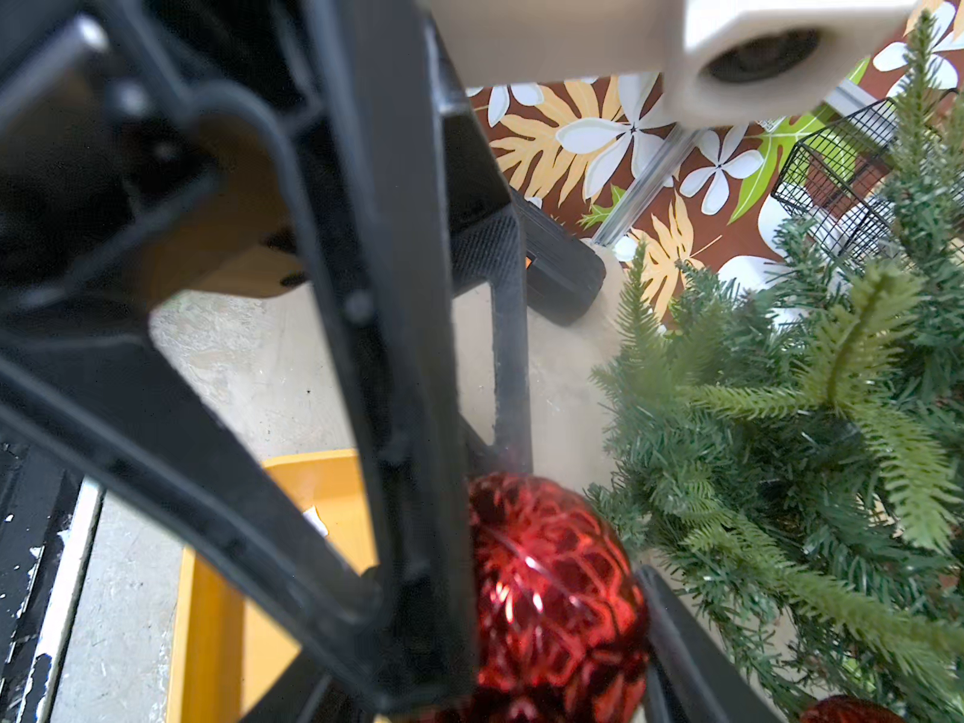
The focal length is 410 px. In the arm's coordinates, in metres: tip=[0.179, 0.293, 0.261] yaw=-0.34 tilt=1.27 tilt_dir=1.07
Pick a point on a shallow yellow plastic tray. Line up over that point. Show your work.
Shallow yellow plastic tray: pixel (232, 651)
Where the gripper would land: (508, 591)
Offset right in the picture ≈ -0.058 m
Offset up in the picture ≈ 0.022 m (as if seen from straight overhead; perspective puts the point's pixel below the landing spot)
Picture right, in the arm's axes = (cos(yaw), sin(yaw)) = (cos(-0.34), sin(-0.34)) = (0.943, -0.333)
Picture up, in the arm's axes = (-sin(yaw), cos(yaw)) = (0.333, 0.943)
Move = offset right * picture right + offset up * picture up = -0.058 * (0.943, -0.333) + 0.022 * (0.333, 0.943) = (-0.047, 0.040) m
New position = tip + move = (0.179, 0.293) + (-0.047, 0.040) = (0.132, 0.333) m
Length of the move = sqrt((-0.047)^2 + 0.040^2) = 0.062 m
Lined up already (within 0.02 m)? 0.062 >= 0.02, so no
